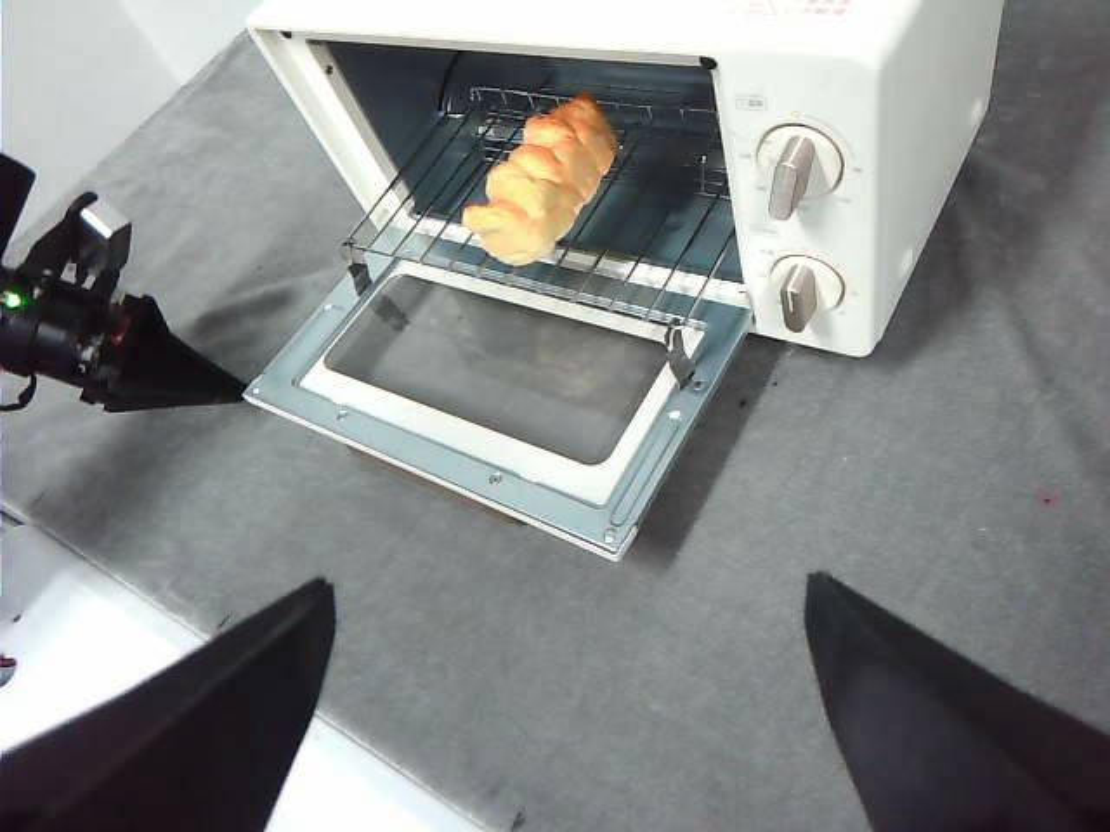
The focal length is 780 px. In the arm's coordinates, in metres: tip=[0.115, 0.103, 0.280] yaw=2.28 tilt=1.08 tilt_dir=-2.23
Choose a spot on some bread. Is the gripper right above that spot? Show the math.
Bread: pixel (540, 177)
Going straight down, the gripper lands: below the image
Error right in the image: about -0.064 m
Error up in the image: about 0.313 m
Image right, in the arm's axes = (cos(yaw), sin(yaw)) = (cos(2.28), sin(2.28)) = (-0.651, 0.759)
Image up, in the arm's axes = (-sin(yaw), cos(yaw)) = (-0.759, -0.651)
Move = error right * image right + error up * image up = -0.064 * (-0.651, 0.759) + 0.313 * (-0.759, -0.651) = (-0.196, -0.252) m
New position = tip + move = (0.115, 0.103) + (-0.196, -0.252) = (-0.081, -0.149) m
Distance to move = sqrt((-0.196)^2 + (-0.252)^2) = 0.319 m
Lined up (within 0.02 m)? 0.319 >= 0.02, so no
